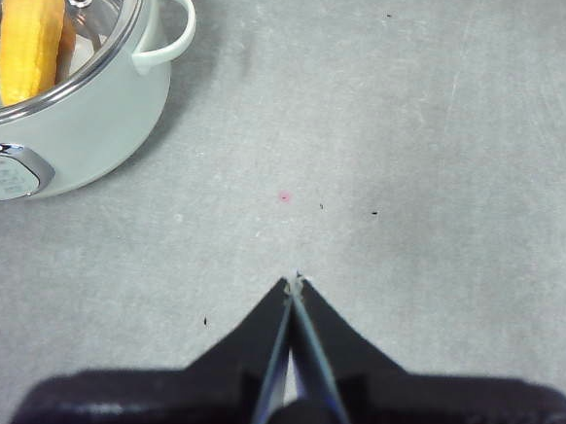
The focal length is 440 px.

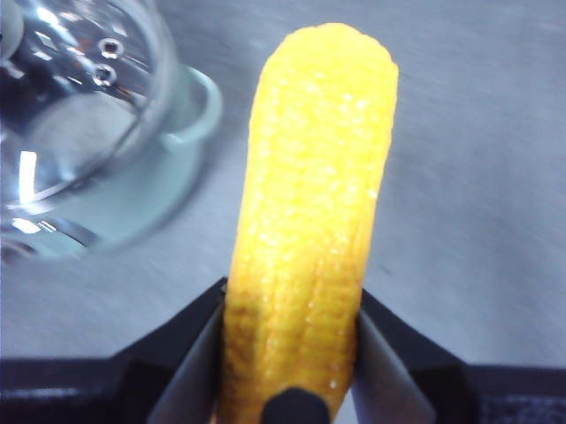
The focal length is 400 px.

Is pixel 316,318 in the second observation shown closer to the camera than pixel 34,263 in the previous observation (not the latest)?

Yes

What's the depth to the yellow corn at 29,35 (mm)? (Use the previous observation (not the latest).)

344 mm

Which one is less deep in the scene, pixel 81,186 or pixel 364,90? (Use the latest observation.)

Pixel 364,90

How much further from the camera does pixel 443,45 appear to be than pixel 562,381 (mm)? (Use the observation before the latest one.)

109 mm

